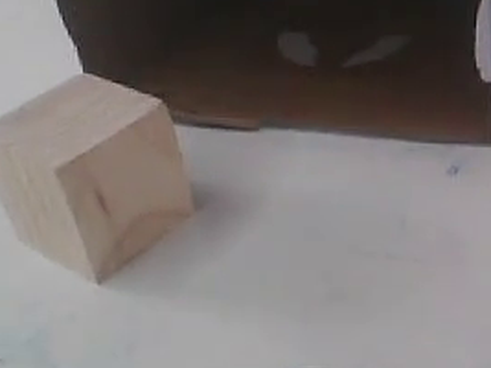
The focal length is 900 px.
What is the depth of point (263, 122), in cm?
49.3
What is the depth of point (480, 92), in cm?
44.2
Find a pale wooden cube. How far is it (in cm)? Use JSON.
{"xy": [83, 162], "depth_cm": 37.8}
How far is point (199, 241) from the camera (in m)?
0.421
